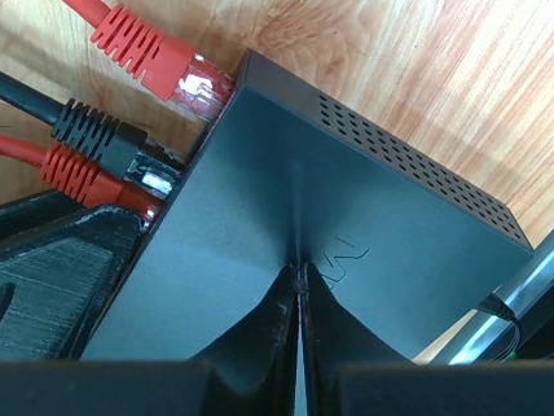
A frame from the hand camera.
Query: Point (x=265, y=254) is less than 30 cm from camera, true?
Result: Yep.
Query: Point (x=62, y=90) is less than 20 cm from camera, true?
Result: Yep.
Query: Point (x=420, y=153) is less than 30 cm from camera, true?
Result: Yep.
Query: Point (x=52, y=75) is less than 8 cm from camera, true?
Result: Nope.
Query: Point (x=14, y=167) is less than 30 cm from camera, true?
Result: Yep.
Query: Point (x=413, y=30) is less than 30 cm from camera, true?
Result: Yep.
